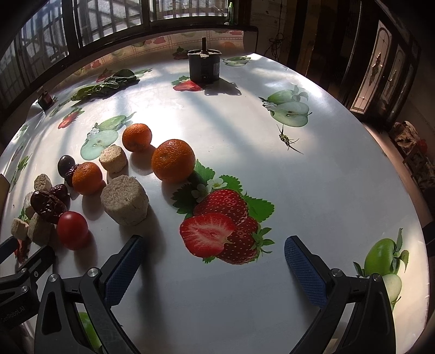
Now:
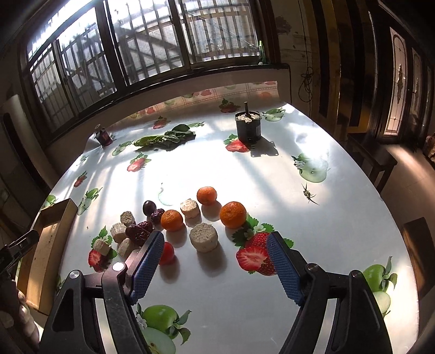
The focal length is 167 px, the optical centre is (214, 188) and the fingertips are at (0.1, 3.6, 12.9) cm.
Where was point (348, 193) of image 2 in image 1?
[340, 143]
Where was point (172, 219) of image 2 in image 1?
[85, 175]
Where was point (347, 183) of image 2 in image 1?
[337, 131]
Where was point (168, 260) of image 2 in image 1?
[79, 240]
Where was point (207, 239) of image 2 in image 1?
[126, 202]
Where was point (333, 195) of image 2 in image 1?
[320, 144]
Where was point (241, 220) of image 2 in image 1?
[185, 169]
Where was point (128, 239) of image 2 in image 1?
[36, 214]
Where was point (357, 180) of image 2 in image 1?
[350, 129]
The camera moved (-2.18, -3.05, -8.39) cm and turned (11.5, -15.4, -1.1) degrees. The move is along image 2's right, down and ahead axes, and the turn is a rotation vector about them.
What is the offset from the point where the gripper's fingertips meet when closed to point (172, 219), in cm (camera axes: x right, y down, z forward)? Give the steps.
Match in image 1: (85, 175)
Lens distortion: too large to triangulate
Depth by eye ≈ 22.7 cm
Right of the camera ≈ -5.9 cm
Down from the camera ≈ 4.4 cm
Offset = (right, down, depth) − fingertips = (-5.9, 4.4, 22.7) − (0.1, 3.6, 12.9) = (-6.0, 0.8, 9.8) cm
Between the fingers? no
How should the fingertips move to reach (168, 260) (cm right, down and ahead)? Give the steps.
Match in image 1: (79, 240)
Lens distortion: too large to triangulate
Depth by eye ≈ 19.4 cm
Right of the camera ≈ -5.9 cm
Down from the camera ≈ 9.2 cm
Offset = (right, down, depth) − fingertips = (-5.9, 9.2, 19.4) − (0.1, 3.6, 12.9) = (-6.0, 5.6, 6.5) cm
Between the fingers? no
